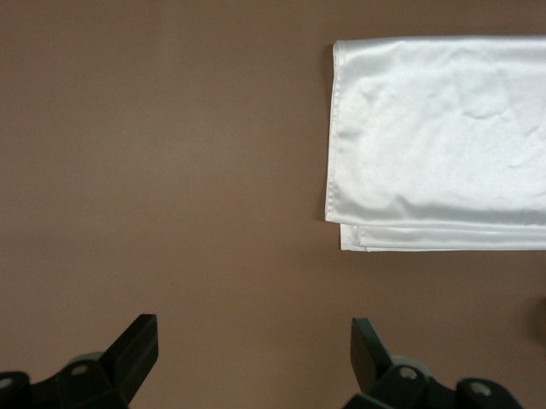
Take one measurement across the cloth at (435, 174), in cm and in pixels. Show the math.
Real size ~ 35.8 cm
Endpoints: (435, 37), (435, 250)
Size in the image = 250 - 37 = 213 px
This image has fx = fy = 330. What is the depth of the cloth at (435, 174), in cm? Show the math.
Depth = focal length * real size / size in the image = 330 * 35.8 / 213 = 55.5 cm
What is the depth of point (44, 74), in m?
0.581
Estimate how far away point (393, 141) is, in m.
0.568
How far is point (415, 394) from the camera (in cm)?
9.4
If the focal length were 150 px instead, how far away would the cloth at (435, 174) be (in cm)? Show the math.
Depth = focal length * real size / size in the image = 150 * 35.8 / 213 = 25.2 cm
